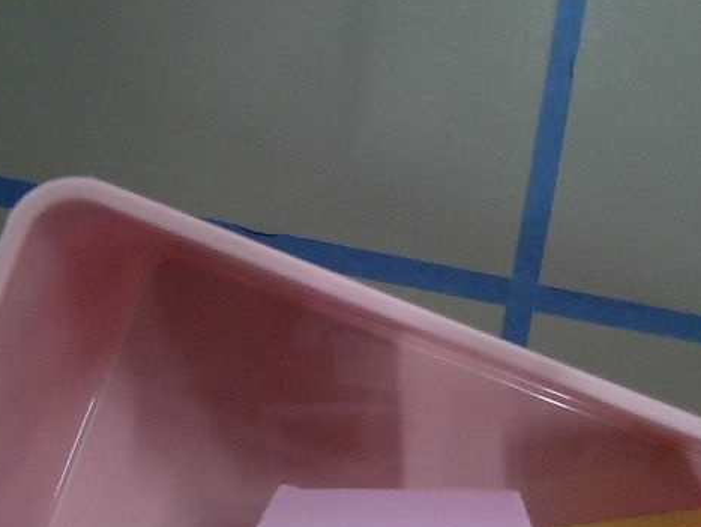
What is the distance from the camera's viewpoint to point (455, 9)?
9.62 inches

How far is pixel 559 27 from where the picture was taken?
0.809 ft

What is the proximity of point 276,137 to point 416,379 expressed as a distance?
9.6 cm

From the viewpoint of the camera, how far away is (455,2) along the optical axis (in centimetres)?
24.4

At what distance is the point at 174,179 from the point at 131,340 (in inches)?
2.21

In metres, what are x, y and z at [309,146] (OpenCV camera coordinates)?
(-0.014, -0.040, 0.240)

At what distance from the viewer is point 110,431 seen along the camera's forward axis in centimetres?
23.3

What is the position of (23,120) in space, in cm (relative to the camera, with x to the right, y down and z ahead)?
(-10.9, -4.7, 23.1)

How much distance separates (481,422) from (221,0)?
0.170 meters

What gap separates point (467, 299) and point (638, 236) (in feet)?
0.214

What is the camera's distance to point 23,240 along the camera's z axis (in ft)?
0.431

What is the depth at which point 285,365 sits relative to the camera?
238 mm

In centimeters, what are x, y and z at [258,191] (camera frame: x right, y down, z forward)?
(-3.1, -2.5, 23.8)

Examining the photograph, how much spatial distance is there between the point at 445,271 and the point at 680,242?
0.281 ft

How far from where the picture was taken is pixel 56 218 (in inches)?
5.49

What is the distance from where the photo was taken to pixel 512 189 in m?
0.246

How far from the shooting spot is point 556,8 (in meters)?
0.247
